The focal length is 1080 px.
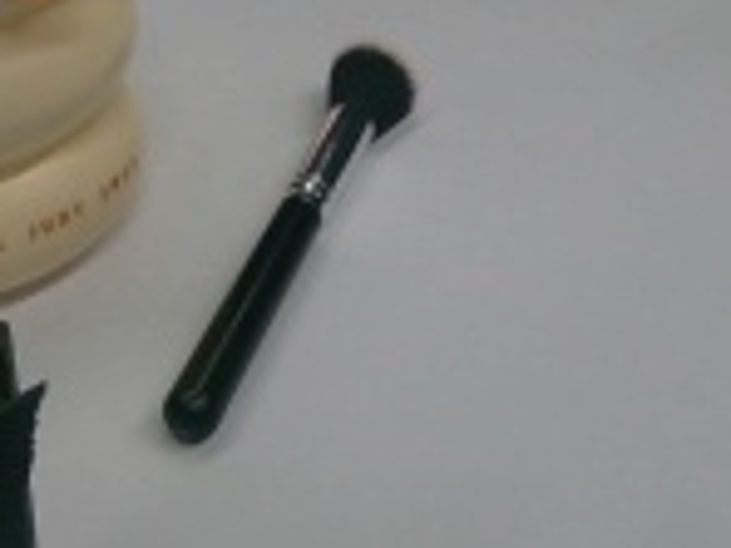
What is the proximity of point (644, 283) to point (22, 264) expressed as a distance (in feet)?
0.506

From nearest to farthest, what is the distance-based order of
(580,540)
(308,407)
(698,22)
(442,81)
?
(580,540), (308,407), (442,81), (698,22)

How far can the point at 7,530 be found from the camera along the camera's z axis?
0.082 m

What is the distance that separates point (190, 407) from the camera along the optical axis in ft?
0.720

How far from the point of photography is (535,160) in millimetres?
322

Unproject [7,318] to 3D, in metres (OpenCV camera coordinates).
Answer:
(-0.081, 0.010, 0.251)

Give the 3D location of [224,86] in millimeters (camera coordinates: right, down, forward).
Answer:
(-43, -58, 336)

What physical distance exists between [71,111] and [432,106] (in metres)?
0.136

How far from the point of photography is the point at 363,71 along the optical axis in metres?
0.315

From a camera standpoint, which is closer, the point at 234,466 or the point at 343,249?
the point at 234,466

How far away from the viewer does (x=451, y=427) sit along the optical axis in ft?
0.775

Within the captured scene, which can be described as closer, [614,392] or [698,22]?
[614,392]

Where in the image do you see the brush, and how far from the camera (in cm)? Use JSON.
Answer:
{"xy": [274, 259], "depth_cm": 25.5}

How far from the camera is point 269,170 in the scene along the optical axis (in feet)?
0.998

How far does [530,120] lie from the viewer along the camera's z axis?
338 millimetres

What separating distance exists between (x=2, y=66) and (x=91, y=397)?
70 millimetres

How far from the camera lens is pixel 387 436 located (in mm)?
232

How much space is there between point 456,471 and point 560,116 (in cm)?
15.4
